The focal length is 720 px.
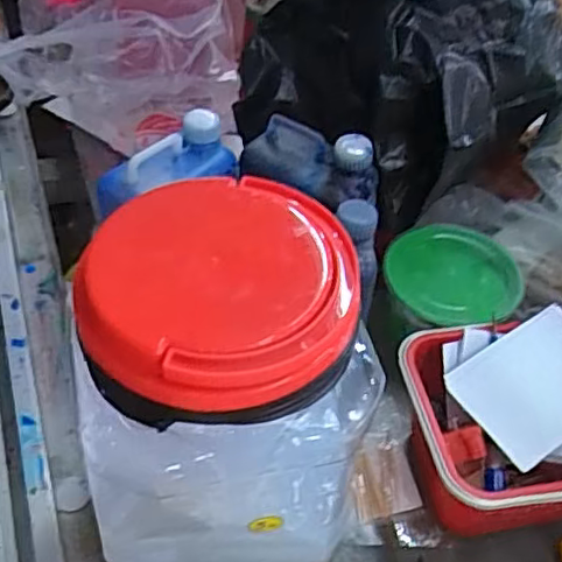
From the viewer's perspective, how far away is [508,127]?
637 millimetres

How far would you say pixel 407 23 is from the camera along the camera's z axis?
20.49 inches

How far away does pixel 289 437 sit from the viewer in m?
0.348

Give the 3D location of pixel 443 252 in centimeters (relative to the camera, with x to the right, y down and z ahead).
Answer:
(14.1, -2.5, 61.6)

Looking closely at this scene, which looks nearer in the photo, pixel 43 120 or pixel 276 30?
pixel 276 30

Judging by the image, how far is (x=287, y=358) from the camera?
31.2 centimetres

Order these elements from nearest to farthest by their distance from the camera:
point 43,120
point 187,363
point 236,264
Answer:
point 187,363 < point 236,264 < point 43,120

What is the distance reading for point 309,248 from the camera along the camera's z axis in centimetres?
35.2

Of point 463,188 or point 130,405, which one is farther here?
point 463,188

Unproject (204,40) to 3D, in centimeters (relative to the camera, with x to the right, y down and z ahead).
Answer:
(-7.6, -24.0, 71.3)

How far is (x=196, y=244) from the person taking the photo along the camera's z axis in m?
0.354

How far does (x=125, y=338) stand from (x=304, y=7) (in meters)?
0.399

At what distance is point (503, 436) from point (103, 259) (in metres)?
0.296

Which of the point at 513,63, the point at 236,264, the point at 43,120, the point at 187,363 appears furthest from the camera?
the point at 43,120

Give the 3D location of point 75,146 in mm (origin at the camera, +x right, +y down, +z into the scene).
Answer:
(-231, -152, 813)

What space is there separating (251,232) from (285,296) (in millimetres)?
47

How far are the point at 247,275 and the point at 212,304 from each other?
2.4 centimetres

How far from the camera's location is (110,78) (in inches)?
29.09

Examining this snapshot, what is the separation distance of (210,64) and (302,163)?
0.210 meters

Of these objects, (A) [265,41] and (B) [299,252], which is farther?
(A) [265,41]

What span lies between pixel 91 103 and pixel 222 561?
1.707ft

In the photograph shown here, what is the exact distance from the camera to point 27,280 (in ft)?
2.139

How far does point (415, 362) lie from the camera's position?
507 millimetres
